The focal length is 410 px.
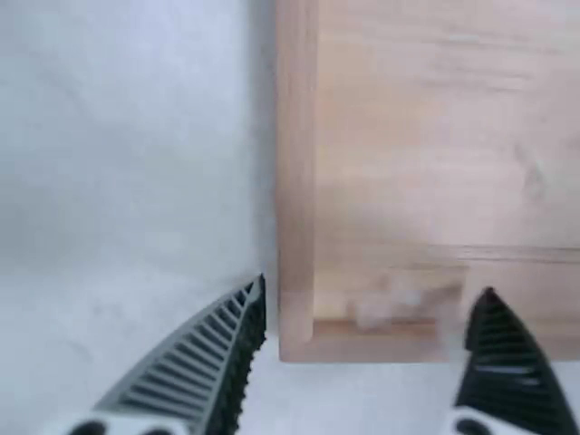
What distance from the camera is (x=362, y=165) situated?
0.111 meters

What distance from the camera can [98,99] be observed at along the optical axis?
0.102 metres

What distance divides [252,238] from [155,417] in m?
0.051

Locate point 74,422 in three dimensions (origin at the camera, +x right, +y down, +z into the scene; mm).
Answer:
(-38, 38, 75)

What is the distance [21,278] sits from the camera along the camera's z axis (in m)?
0.124

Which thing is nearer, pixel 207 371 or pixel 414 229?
pixel 207 371

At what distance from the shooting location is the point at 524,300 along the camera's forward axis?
0.424 ft

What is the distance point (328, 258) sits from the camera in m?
0.123

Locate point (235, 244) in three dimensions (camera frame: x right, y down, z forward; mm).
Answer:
(-13, 9, 116)

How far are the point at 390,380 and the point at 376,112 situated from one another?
9.1 centimetres

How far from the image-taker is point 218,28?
3.74 inches

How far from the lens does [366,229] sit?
11.9cm

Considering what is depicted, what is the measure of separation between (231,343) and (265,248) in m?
0.029

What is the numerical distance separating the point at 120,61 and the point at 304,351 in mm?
97

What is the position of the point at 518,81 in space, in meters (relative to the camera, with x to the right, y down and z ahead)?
(0.058, -0.032, 0.100)

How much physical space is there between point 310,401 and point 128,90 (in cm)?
11.5

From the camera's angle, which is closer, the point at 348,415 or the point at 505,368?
the point at 505,368

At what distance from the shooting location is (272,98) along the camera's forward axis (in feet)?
0.332

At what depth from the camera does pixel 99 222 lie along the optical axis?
0.116 meters

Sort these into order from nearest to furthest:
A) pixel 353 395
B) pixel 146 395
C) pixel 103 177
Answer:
1. pixel 146 395
2. pixel 103 177
3. pixel 353 395

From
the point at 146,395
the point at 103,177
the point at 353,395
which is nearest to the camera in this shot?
the point at 146,395

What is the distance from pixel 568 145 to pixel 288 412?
0.120 m

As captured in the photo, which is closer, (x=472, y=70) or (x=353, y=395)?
(x=472, y=70)
